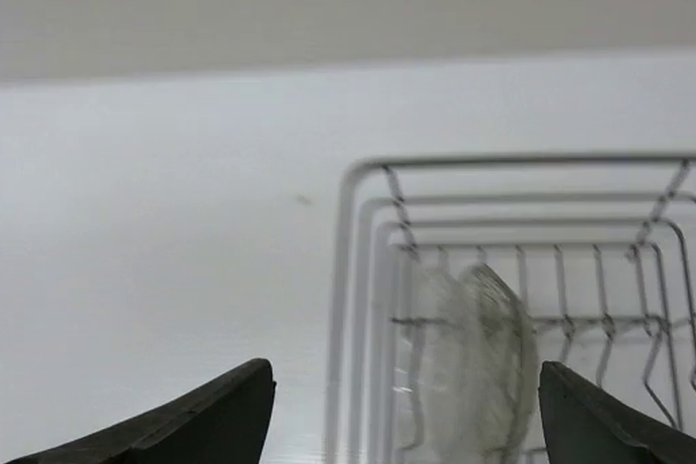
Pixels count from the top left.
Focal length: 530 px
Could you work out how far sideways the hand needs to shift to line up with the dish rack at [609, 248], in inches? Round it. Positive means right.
+6
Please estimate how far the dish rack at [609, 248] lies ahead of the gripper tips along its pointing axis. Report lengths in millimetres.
236
